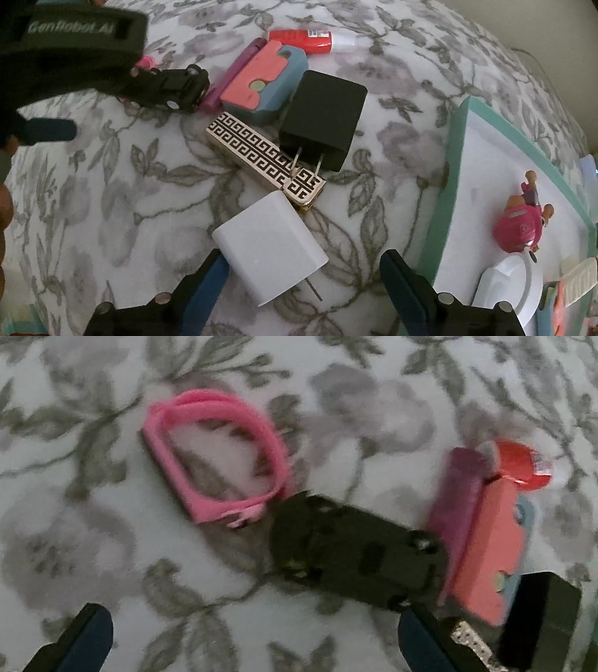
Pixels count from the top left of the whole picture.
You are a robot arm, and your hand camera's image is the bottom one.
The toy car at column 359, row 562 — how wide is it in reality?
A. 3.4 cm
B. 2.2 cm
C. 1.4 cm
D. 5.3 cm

A.

